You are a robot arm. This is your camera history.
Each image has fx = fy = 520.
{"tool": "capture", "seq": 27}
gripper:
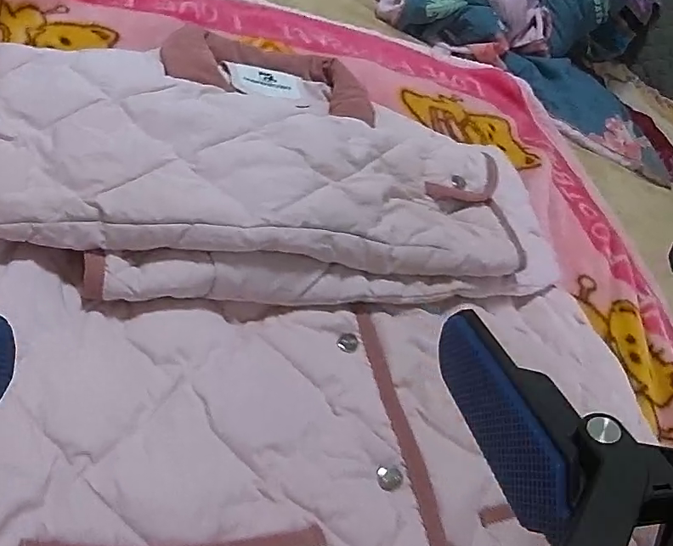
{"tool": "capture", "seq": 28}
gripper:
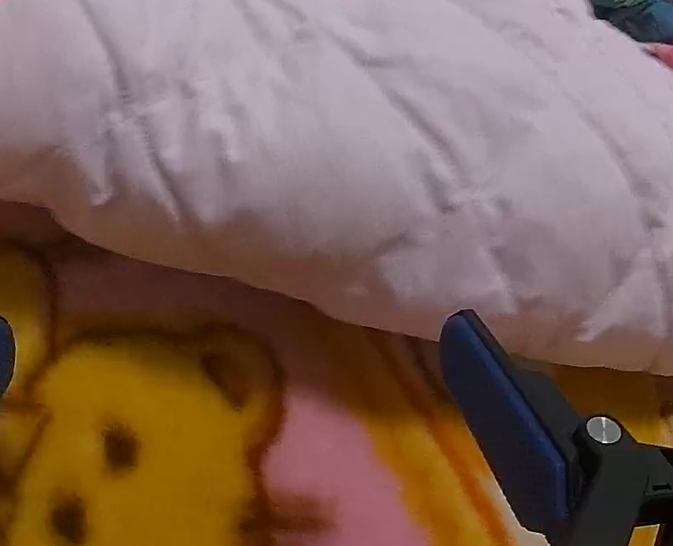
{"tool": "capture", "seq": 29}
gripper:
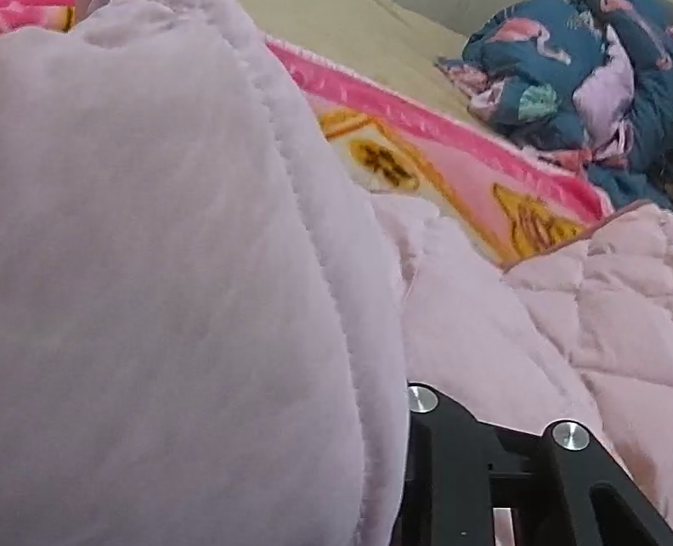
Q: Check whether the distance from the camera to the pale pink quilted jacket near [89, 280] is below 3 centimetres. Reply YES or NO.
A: NO
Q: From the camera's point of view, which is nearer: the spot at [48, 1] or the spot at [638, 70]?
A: the spot at [48, 1]
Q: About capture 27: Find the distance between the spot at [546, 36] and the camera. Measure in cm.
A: approx. 102.4 centimetres
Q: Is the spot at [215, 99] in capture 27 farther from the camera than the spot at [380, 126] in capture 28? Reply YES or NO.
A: YES
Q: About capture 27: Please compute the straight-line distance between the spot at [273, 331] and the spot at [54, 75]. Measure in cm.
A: approx. 24.0 centimetres
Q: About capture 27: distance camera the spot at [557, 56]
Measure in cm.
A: approx. 104.7 centimetres
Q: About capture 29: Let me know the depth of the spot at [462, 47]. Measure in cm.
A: approx. 149.9 centimetres
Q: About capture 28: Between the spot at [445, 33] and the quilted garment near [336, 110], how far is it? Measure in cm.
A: approx. 6.5 centimetres
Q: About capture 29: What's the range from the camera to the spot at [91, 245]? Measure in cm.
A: approx. 6.0 centimetres
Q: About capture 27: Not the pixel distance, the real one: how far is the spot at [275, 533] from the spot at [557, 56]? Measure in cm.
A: approx. 114.2 centimetres
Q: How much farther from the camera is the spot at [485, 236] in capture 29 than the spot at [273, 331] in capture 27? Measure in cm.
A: 28.7 centimetres
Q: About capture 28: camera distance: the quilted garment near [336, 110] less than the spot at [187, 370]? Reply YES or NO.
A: YES
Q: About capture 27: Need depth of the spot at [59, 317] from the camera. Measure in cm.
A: approx. 25.7 centimetres
